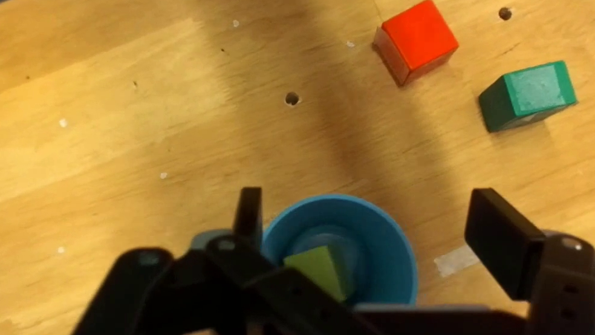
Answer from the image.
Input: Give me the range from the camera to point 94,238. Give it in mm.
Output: The camera is 299 mm from point 94,238.
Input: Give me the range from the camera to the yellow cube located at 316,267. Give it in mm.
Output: The camera is 243 mm from the yellow cube located at 316,267.
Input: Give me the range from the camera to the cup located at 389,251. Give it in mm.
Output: The camera is 237 mm from the cup located at 389,251.
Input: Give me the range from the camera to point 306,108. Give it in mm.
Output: The camera is 309 mm from point 306,108.
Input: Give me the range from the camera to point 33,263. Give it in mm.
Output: The camera is 298 mm from point 33,263.
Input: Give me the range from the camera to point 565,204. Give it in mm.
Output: The camera is 293 mm from point 565,204.
